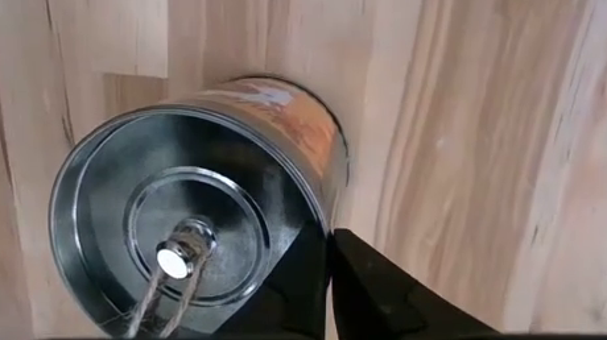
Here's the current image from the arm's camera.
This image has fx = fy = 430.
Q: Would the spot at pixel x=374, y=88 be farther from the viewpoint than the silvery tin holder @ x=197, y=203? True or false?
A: true
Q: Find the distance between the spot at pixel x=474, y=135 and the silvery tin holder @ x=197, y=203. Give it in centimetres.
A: 13.0 cm
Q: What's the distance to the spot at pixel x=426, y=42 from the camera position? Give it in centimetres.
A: 17.8 cm
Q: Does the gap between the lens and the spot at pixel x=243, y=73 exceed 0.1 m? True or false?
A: true
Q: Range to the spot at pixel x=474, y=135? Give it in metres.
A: 0.187 m
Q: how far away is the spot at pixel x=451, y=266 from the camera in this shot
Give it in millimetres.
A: 208 mm
